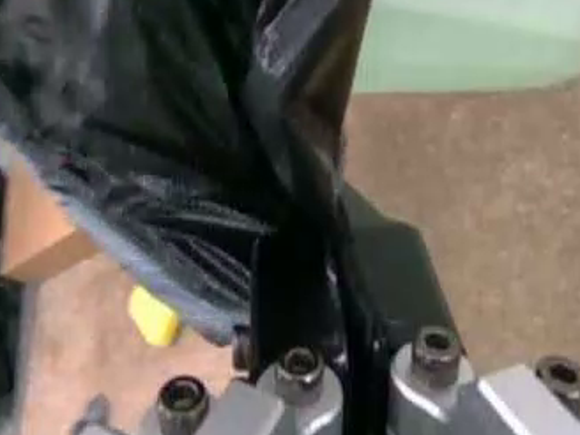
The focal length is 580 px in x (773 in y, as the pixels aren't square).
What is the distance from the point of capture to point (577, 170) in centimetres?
45.9

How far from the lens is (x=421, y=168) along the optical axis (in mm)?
540

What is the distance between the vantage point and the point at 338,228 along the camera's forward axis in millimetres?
120

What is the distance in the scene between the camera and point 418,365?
9.3 cm

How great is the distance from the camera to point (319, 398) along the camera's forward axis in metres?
0.091

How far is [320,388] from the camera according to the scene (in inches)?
3.60

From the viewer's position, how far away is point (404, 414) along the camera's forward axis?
3.61 inches

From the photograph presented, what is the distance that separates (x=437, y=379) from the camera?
0.092 m

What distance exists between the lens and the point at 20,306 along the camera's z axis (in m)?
0.873
